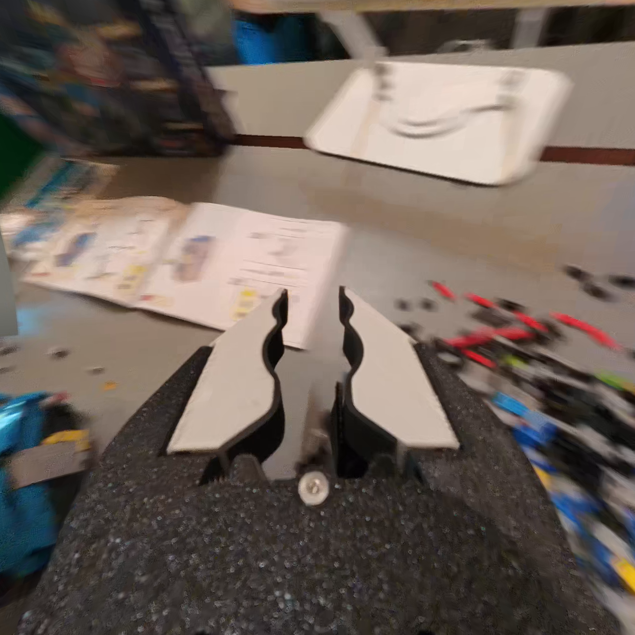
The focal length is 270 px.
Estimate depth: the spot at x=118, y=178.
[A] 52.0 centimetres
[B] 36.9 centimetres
[B]
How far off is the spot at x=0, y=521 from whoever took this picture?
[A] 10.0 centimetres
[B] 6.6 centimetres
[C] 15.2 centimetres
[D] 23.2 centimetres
[C]
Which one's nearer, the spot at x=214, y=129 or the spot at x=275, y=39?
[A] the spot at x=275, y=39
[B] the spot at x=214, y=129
[B]
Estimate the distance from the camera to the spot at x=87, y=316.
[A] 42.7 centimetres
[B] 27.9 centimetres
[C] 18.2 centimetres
[B]
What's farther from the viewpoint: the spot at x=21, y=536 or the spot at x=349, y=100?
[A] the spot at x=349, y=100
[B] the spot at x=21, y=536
[A]
